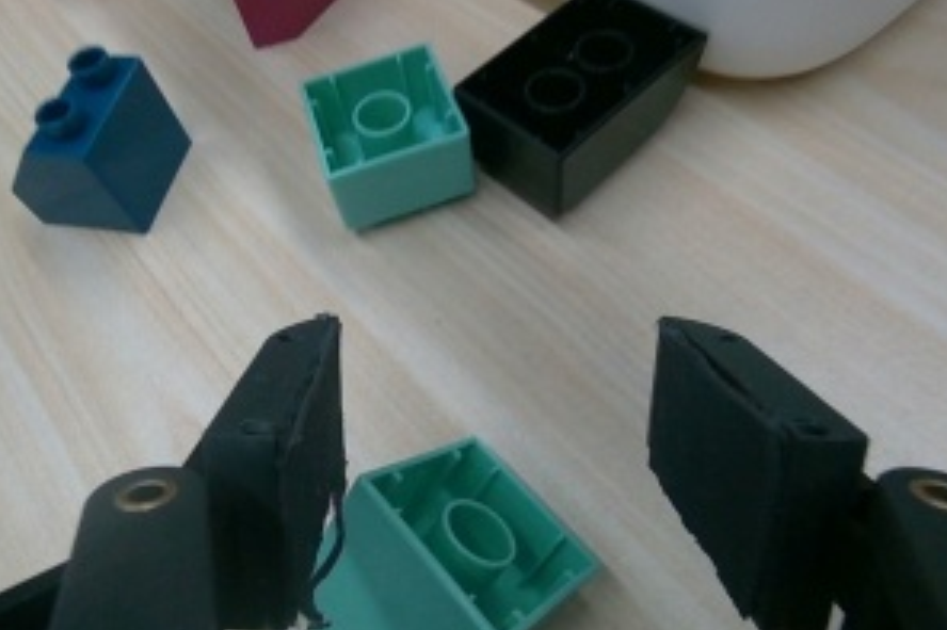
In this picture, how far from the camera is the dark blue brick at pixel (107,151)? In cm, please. 15.6 cm
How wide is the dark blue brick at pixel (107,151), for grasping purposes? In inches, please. 1.3 in
